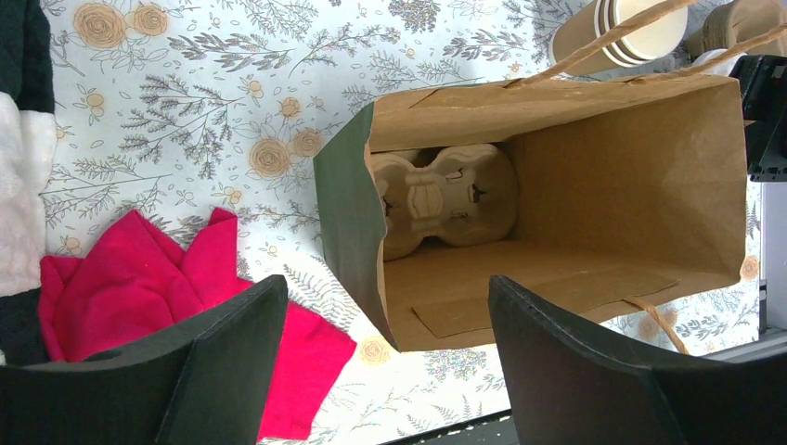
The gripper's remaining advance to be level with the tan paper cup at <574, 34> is 36 cm.
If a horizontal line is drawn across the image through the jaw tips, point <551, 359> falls below it.
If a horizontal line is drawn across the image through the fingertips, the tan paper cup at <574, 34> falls above it.
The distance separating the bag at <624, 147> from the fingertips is 23 cm.
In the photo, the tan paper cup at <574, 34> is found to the right of the gripper.
